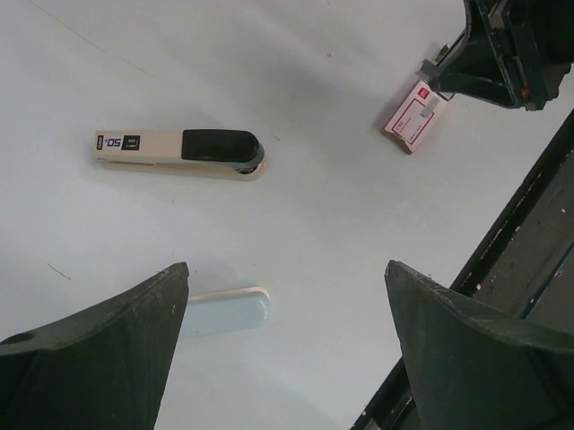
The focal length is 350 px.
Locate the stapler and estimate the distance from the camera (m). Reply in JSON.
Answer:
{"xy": [211, 147], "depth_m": 0.284}

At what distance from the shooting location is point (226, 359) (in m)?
0.328

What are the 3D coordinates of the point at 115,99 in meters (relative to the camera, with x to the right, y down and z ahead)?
(-0.165, -0.112, 0.329)

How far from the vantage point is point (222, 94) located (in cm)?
34.1

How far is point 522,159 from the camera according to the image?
14.86 inches

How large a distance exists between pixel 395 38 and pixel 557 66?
0.191 meters

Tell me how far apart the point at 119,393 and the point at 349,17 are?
38.6 centimetres

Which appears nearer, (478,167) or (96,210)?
(96,210)

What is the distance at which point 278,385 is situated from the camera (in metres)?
0.332

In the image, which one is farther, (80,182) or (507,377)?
(80,182)

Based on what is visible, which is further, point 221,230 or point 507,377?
point 221,230

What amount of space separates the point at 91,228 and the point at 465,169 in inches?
14.79

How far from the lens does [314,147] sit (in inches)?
13.72

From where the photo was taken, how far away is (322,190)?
0.347 meters

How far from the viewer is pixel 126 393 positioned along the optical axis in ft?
0.304

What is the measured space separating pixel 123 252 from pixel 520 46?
338 mm

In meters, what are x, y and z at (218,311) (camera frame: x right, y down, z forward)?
(-0.059, 0.077, 0.289)

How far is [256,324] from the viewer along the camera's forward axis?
11.70 inches
